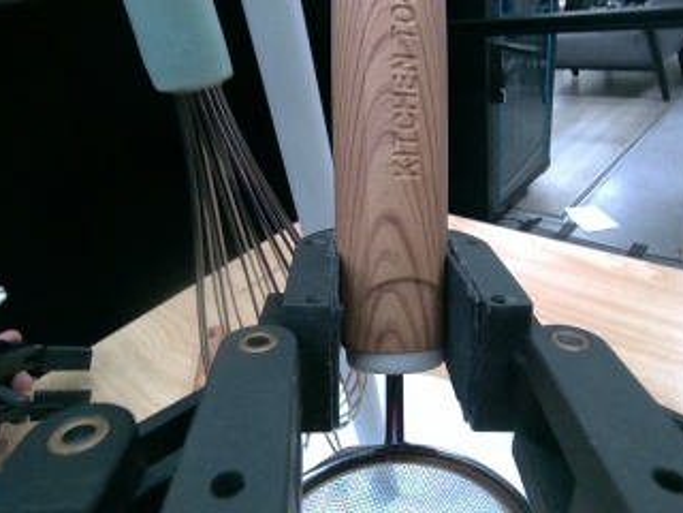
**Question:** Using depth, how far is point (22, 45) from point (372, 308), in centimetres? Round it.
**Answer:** 117 centimetres.

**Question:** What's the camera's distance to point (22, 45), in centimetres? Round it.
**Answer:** 96 centimetres.

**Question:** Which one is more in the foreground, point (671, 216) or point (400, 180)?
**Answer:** Point (400, 180).

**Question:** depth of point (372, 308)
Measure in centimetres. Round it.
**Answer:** 9 centimetres.

